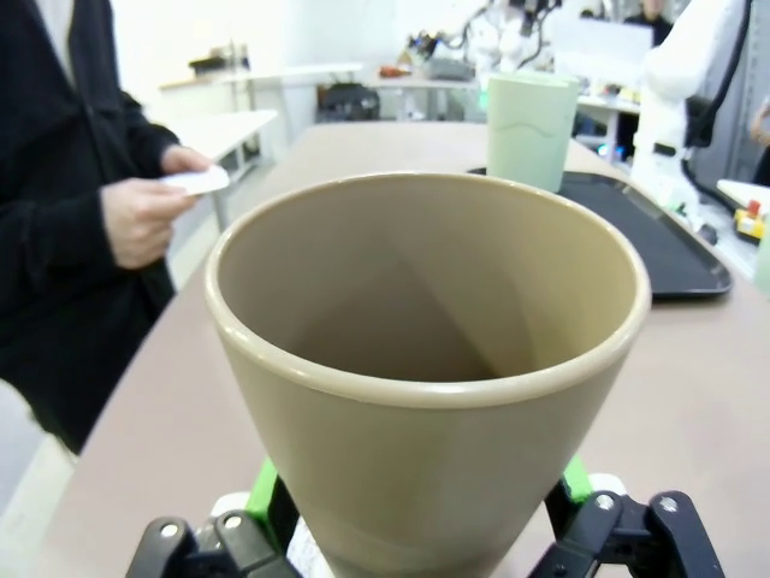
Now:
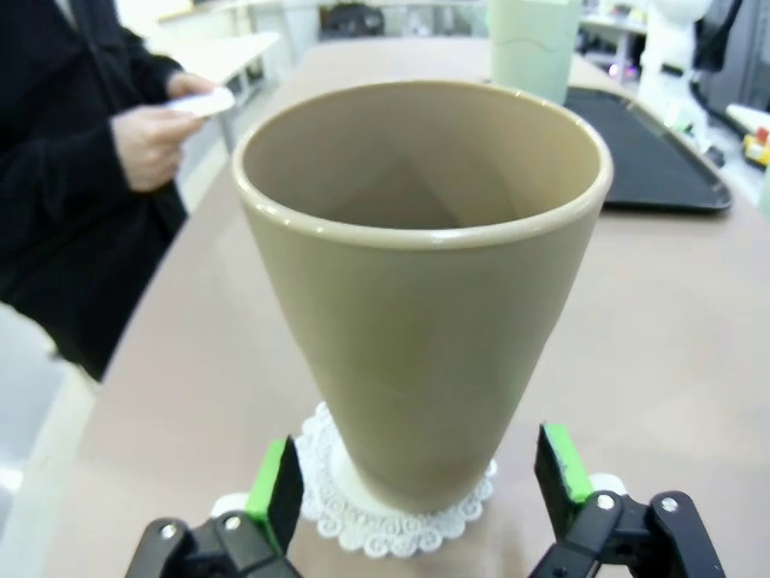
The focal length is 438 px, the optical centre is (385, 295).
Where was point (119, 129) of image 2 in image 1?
[108, 201]
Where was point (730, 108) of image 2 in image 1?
[721, 184]
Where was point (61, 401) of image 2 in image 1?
[40, 464]
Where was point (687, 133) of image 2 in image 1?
[679, 212]
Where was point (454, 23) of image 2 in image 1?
[447, 107]
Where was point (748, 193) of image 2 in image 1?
[743, 269]
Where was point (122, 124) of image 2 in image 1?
[111, 197]
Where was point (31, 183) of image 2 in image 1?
[16, 245]
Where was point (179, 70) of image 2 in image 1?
[176, 142]
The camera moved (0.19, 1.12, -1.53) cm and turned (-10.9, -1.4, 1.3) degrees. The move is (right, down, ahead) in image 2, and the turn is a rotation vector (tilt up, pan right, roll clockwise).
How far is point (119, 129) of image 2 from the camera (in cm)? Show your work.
Same point in image 1: (108, 201)
Lens distortion: too large to triangulate
Depth by eye: about 34.7 cm
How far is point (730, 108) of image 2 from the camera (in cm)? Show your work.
Same point in image 1: (721, 184)
Lens distortion: too large to triangulate
Depth by eye: about 88.5 cm
